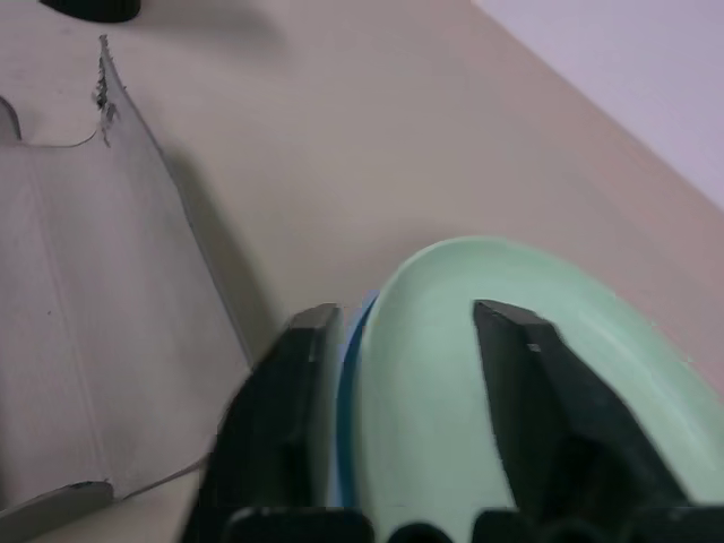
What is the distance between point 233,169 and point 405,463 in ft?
0.511

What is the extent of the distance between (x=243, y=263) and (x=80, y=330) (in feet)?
0.213

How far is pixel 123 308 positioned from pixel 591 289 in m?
0.235

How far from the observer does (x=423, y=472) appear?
0.153m

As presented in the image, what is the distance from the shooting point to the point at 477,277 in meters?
0.228

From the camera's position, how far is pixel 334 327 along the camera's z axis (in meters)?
0.089

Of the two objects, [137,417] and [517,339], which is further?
[137,417]

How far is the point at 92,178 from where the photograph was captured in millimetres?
184

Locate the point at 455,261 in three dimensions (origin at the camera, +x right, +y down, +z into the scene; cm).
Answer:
(4.9, -0.5, 22.2)

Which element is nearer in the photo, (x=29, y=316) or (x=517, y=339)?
(x=517, y=339)

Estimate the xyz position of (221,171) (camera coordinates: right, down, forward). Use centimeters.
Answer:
(-6.6, -4.9, 21.6)

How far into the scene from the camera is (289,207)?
0.219 metres

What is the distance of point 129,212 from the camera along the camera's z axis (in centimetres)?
18.2

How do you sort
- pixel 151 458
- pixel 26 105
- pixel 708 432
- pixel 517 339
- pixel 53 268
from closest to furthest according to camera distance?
pixel 517 339 → pixel 151 458 → pixel 53 268 → pixel 26 105 → pixel 708 432

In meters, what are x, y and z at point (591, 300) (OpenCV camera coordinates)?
(0.132, 0.016, 0.250)

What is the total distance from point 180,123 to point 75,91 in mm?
48

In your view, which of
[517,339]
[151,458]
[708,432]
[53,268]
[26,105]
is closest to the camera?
[517,339]

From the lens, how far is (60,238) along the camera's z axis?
0.539 feet

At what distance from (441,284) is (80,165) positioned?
0.552 feet

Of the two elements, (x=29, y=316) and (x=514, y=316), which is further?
(x=29, y=316)

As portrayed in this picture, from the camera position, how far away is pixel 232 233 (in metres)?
0.196

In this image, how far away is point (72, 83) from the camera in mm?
210

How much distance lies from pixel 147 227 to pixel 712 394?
11.90 inches
